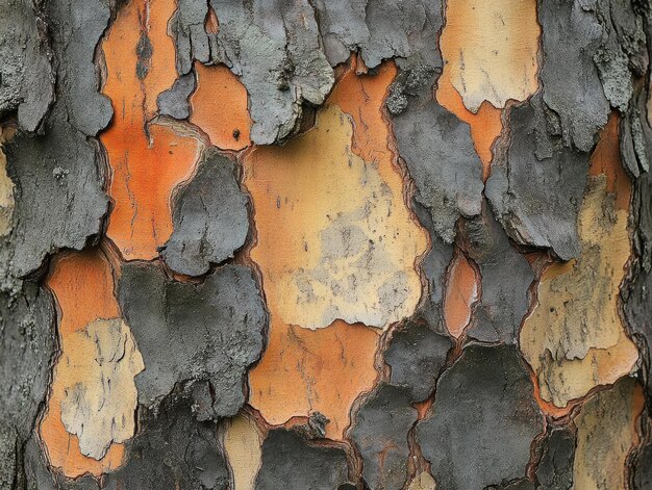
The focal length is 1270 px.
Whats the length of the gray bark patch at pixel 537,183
2.8 inches
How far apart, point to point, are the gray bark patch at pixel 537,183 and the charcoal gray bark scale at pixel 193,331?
6.6 inches
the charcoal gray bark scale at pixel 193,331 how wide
2.7 inches
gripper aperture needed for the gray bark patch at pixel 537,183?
1.8 inches
